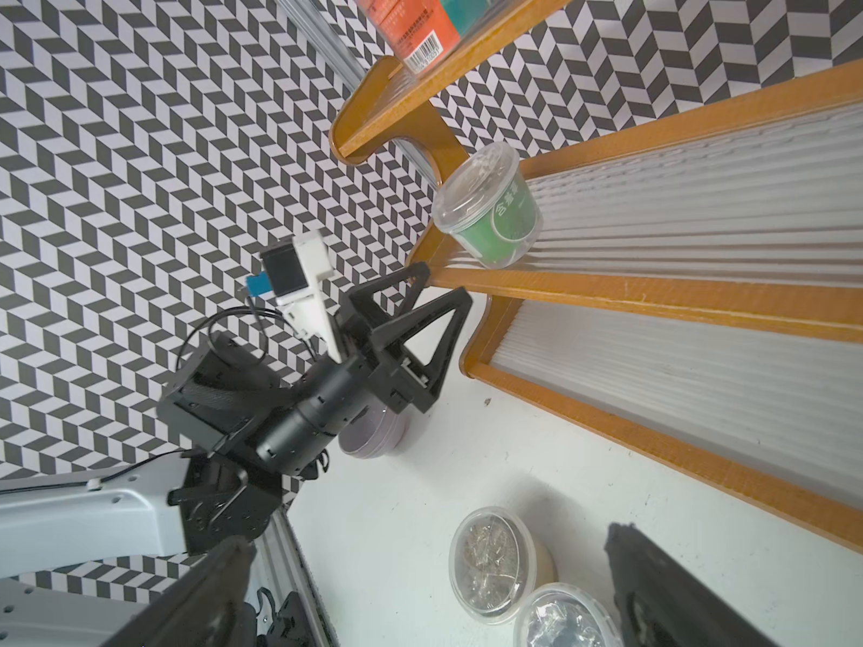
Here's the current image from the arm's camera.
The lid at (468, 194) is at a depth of 27.6 cm.
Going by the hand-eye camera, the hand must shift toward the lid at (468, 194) up.
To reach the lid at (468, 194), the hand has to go right.
